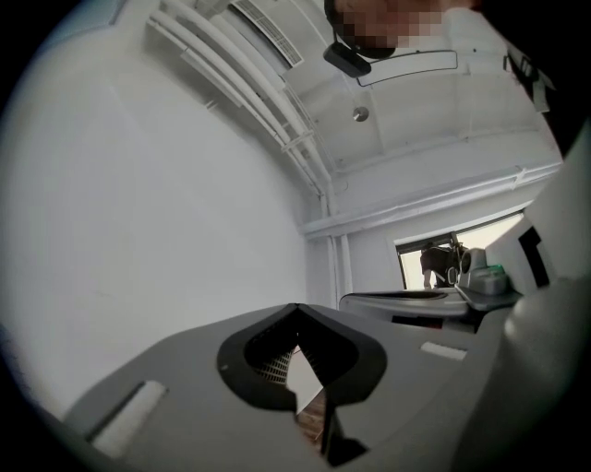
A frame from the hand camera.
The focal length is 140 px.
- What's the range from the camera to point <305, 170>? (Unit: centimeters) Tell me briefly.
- From the viewpoint of this photo, point <305, 170> is 176.7 centimeters away.
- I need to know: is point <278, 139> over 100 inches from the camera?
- No
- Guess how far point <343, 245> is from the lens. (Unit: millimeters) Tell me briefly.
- The estimated depth of point <343, 245> from the camera is 1781 millimeters.
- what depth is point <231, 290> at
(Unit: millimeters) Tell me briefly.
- The distance between the lens and point <231, 290> is 854 millimeters.
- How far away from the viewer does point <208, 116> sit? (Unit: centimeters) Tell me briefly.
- Point <208, 116> sits 88.0 centimeters from the camera.
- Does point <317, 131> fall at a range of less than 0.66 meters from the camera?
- No
